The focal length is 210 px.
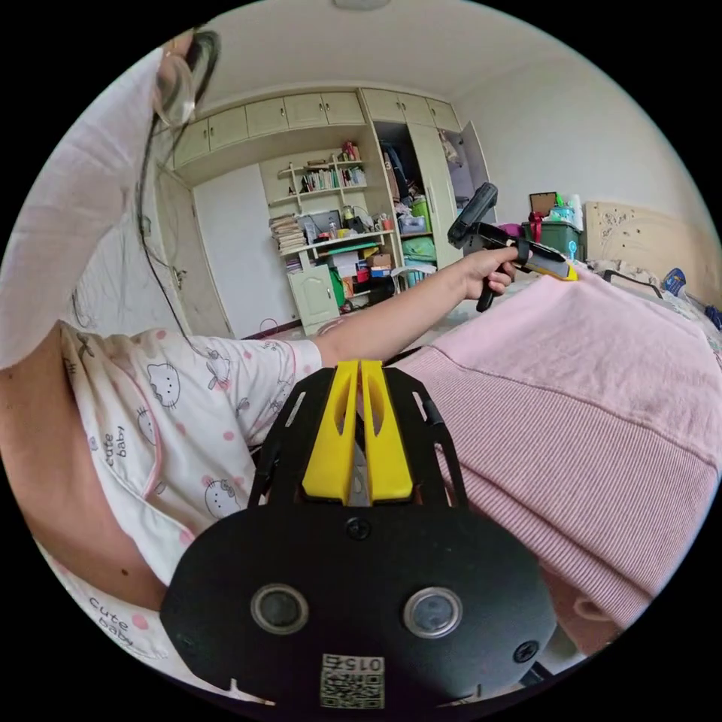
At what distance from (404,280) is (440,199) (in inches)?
51.34

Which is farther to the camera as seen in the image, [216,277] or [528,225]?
[216,277]

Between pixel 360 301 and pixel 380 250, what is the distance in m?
0.815

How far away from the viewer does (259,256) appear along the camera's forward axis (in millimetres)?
2519

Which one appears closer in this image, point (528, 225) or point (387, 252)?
point (528, 225)

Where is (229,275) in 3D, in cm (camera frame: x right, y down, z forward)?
(-185.4, -128.7, 248.5)

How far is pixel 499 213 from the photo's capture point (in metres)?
2.091

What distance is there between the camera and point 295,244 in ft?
6.911

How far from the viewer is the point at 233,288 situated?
2569 mm

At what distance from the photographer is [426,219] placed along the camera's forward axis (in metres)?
2.366

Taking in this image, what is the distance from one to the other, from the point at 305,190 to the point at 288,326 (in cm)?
199.7

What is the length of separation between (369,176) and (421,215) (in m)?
0.916

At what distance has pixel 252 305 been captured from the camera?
9.077 ft

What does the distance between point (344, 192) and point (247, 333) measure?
2.533 metres

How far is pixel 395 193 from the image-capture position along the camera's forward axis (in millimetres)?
2161

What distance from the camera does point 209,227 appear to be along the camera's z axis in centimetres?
212.1

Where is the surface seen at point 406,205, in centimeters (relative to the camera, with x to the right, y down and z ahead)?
(59.8, -219.3, 236.9)

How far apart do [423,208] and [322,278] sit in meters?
1.674

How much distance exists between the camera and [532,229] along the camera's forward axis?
5.021 feet

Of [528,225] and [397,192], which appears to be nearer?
[528,225]

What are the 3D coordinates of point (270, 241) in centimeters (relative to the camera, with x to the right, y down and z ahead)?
(-126.4, -173.9, 247.3)
